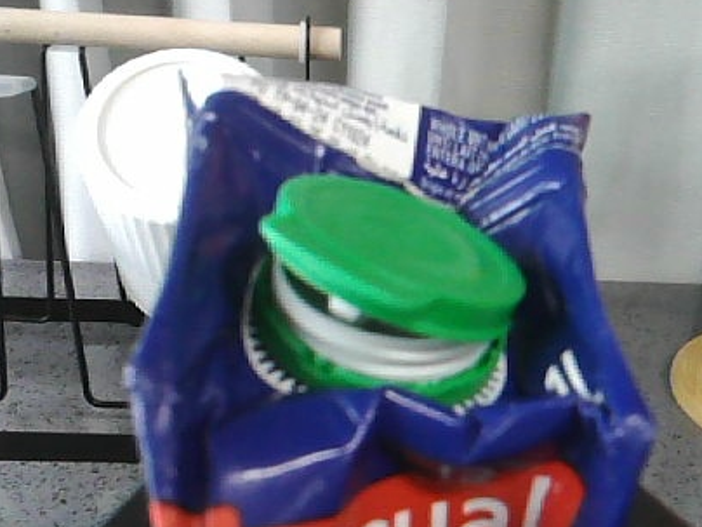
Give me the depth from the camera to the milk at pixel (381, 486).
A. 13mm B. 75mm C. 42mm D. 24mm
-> B
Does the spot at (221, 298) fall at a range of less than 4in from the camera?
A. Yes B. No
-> A
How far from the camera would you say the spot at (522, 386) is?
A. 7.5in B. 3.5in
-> B
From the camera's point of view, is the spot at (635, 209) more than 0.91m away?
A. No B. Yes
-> A
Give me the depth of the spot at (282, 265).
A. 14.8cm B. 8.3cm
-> B
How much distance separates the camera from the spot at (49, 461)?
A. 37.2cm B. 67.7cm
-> A
